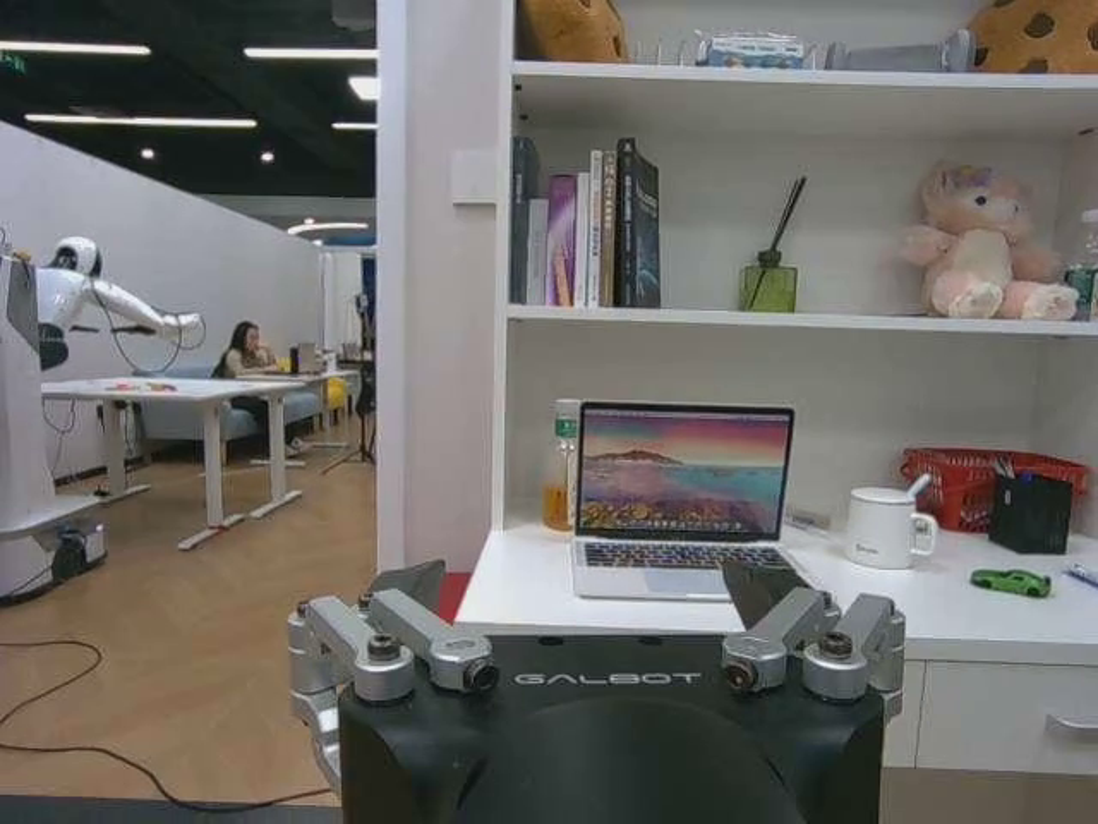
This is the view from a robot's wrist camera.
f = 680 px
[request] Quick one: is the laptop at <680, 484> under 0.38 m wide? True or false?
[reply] true
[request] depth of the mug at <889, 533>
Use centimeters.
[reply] About 89.9 cm.
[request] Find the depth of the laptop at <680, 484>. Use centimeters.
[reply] I'd say 95.4 cm.
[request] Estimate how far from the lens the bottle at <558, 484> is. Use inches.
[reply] The bottle at <558, 484> sits about 40.6 in away.
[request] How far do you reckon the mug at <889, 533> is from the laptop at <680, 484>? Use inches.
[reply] Around 11.1 in.
